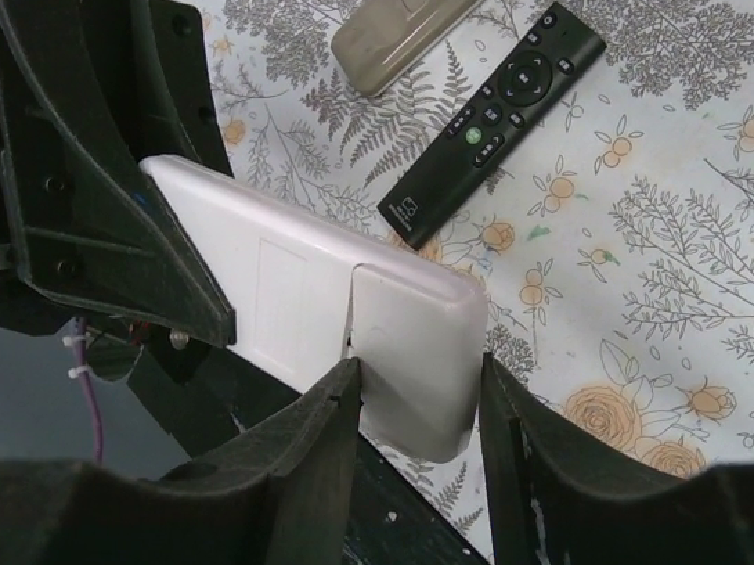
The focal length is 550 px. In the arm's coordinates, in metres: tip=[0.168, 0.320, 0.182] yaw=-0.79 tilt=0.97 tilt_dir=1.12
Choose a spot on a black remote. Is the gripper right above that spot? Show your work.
Black remote: pixel (561, 46)
Spot straight below the gripper: (420, 370)
Gap right in the picture ≈ 0.006 m
Gap up in the picture ≈ 0.156 m
Picture right, in the arm's axes = (cos(yaw), sin(yaw)) = (cos(-0.79), sin(-0.79)) = (0.704, -0.710)
Picture up, in the arm's axes = (-sin(yaw), cos(yaw)) = (0.710, 0.704)
Move = gap right · picture right + gap up · picture up = 0.006 · (0.704, -0.710) + 0.156 · (0.710, 0.704) = (0.115, 0.106) m
Target = tip + move = (0.168, 0.320) + (0.115, 0.106) = (0.283, 0.426) m
Distance to move = √(0.115² + 0.106²) = 0.156 m
Lined up (within 0.02 m)? 0.156 ≥ 0.02, so no
